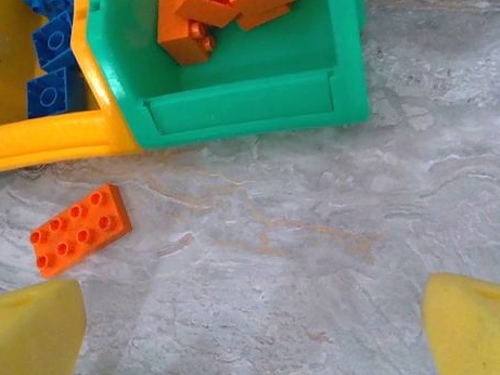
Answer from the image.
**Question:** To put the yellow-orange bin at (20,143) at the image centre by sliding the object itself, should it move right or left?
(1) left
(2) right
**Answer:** (2)

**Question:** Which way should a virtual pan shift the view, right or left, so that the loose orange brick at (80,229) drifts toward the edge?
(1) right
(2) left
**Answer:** (1)

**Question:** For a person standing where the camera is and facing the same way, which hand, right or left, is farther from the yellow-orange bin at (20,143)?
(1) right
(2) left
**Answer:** (1)

